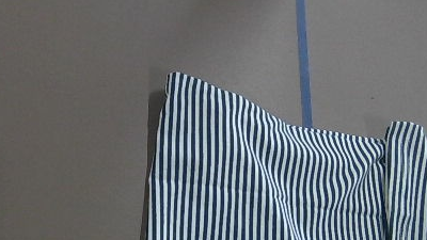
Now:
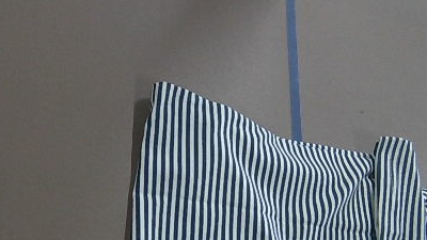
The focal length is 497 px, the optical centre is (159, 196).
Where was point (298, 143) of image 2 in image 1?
[308, 130]
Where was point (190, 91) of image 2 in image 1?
[203, 80]
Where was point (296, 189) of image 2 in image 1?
[306, 174]
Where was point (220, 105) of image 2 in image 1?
[232, 94]
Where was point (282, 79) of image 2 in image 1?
[292, 68]
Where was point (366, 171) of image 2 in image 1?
[377, 155]
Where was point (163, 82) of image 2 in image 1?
[177, 73]
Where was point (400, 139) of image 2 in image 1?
[411, 123]
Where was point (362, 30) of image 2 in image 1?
[373, 17]
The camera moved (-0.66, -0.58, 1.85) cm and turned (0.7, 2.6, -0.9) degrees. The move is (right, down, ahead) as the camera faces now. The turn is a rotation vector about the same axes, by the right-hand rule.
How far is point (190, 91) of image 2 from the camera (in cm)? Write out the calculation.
In image 1: (203, 80)
Lens distortion: small
Without the rotation = (203, 80) rotated by (-0.7, -2.6, 0.9) degrees = (182, 87)
Parallax in x = 182 − 190 = -8 px, too small to triangulate
Estimated depth ≈ 41.0 cm
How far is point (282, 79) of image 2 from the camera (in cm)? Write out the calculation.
In image 1: (292, 68)
Lens distortion: small
Without the rotation = (292, 68) rotated by (-0.7, -2.6, 0.9) degrees = (270, 78)
Parallax in x = 270 − 282 = -12 px
Pixels from centre = 270 − 159 = 111 px
Depth = (focal length × move right − pixels from centre × move ahead) ÷ parallax = (497 × (-0.66) − 111 × 1.85) ÷ (-12) = (-328.02 − 205.35) ÷ (-12) = -533.37 ÷ (-12) = 44.4 cm
